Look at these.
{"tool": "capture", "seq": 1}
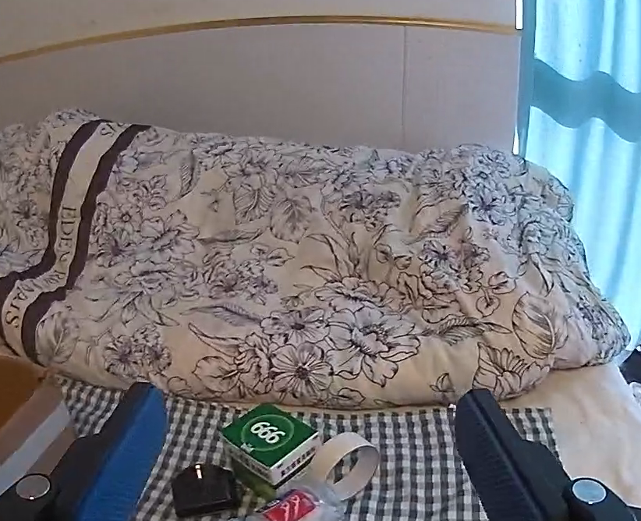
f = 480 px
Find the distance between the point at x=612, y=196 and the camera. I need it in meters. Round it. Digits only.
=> 1.35
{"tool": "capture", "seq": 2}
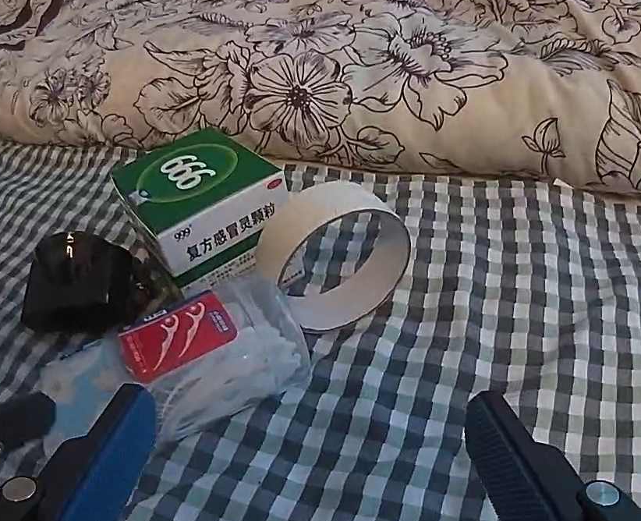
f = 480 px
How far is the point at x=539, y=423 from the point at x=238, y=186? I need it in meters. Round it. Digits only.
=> 0.19
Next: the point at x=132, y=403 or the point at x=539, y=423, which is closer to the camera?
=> point at x=132, y=403
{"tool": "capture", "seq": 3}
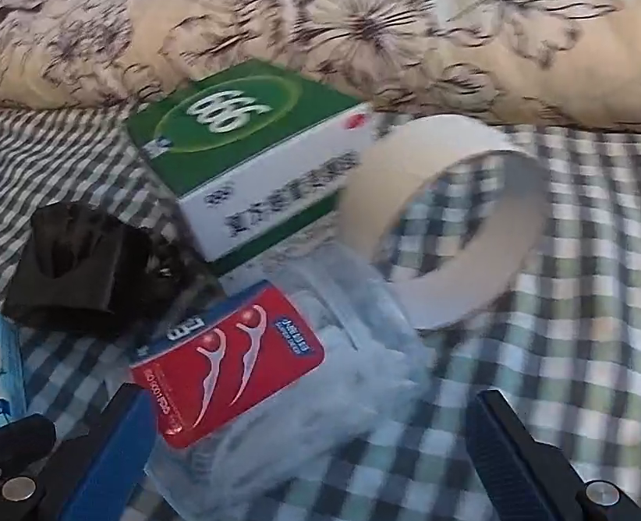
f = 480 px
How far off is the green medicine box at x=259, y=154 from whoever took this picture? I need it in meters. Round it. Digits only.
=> 0.15
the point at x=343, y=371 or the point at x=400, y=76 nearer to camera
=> point at x=343, y=371
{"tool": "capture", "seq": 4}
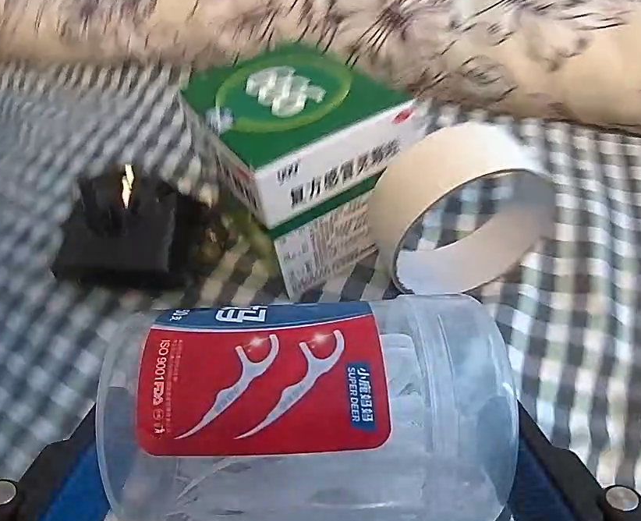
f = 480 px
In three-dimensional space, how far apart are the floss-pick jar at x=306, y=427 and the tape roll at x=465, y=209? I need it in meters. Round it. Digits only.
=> 0.19
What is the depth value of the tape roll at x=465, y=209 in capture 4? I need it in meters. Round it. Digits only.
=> 0.26
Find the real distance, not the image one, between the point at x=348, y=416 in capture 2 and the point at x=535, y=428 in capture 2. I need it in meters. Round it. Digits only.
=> 0.09
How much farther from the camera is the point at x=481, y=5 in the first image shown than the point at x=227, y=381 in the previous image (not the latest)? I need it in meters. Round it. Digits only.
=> 1.02
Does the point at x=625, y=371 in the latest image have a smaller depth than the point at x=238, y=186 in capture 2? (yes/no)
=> yes
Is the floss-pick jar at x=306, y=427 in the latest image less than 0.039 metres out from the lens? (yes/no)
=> no
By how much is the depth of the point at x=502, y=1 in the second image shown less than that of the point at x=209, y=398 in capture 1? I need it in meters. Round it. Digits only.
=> 0.30
